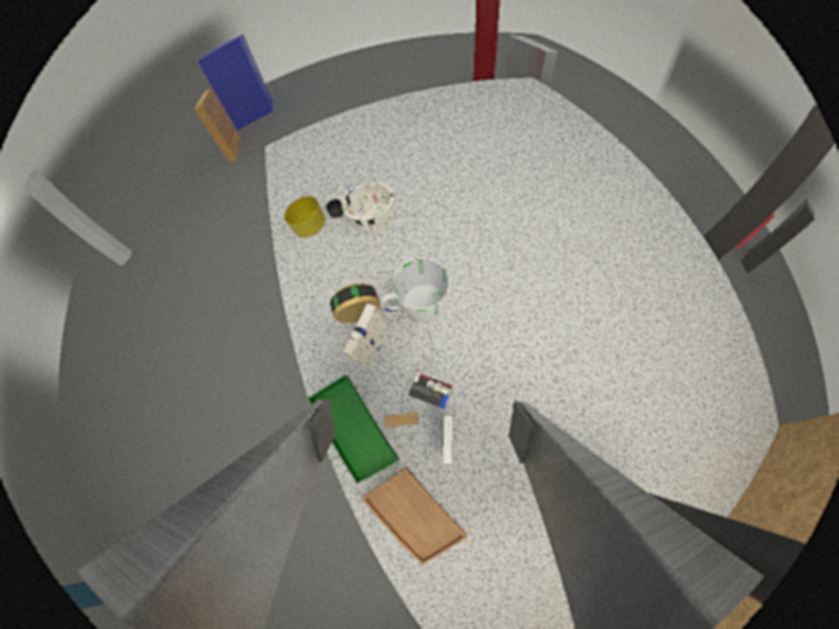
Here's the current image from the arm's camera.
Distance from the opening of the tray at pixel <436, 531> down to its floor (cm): 1.5
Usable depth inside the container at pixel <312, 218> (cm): 5.2
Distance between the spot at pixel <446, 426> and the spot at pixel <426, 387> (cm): 10.8
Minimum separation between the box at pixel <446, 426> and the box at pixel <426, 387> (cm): 1.0
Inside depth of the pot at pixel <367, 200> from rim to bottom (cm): 5.7
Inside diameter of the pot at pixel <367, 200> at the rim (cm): 9.8
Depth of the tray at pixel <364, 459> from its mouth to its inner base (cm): 2.1
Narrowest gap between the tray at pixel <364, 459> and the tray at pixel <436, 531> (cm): 1.6
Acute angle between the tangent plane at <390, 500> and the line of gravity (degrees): 90
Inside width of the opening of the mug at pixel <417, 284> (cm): 8.7
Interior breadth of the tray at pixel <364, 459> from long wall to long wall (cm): 7.6
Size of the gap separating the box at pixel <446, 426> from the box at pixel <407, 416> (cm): 3.8
